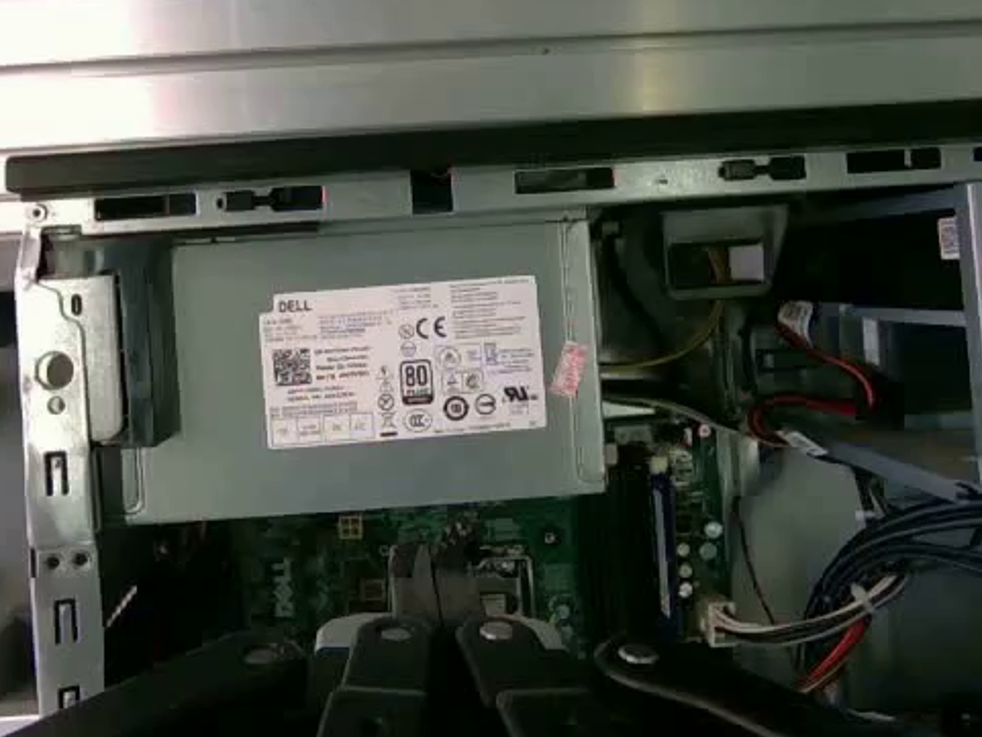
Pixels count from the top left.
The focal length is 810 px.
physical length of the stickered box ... 11.5 centimeters.
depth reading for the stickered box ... 22.2 centimeters.
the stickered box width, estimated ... 7.8 centimeters.
